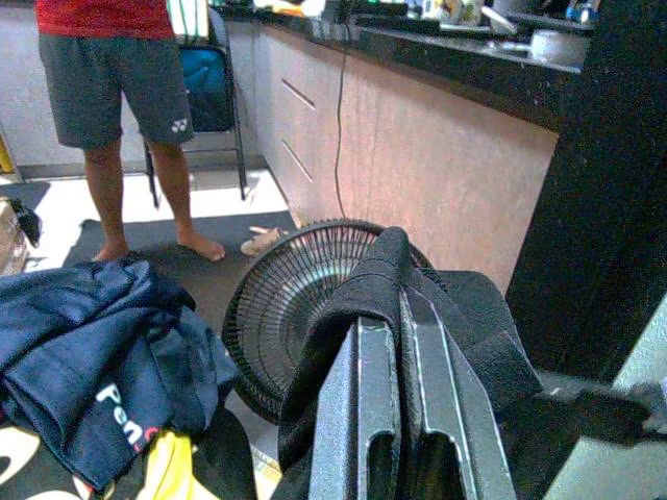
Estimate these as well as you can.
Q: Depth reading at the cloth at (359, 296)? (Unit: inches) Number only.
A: 3.5
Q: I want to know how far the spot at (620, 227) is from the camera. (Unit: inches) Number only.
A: 14.0
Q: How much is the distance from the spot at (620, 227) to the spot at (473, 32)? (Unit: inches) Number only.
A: 37.4
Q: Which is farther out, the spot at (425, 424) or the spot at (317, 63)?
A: spot at (317, 63)
